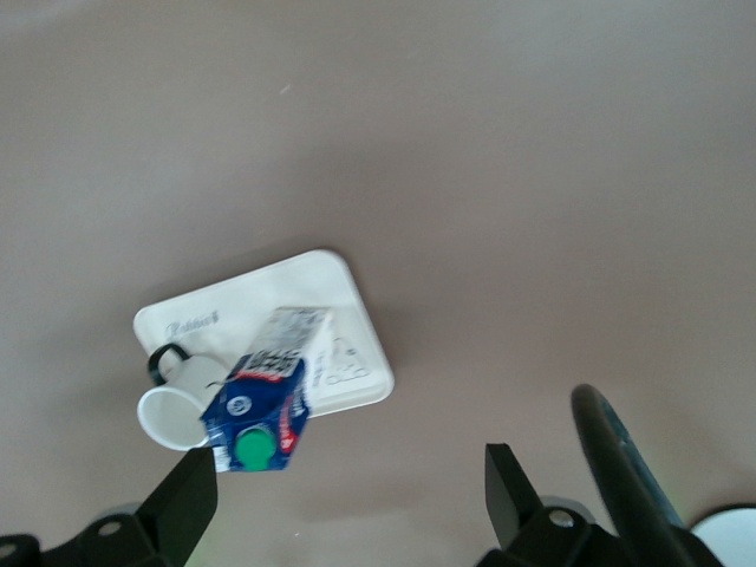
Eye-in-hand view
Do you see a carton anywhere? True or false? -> True
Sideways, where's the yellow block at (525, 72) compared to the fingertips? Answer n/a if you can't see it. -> n/a
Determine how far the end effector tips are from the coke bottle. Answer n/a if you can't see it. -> n/a
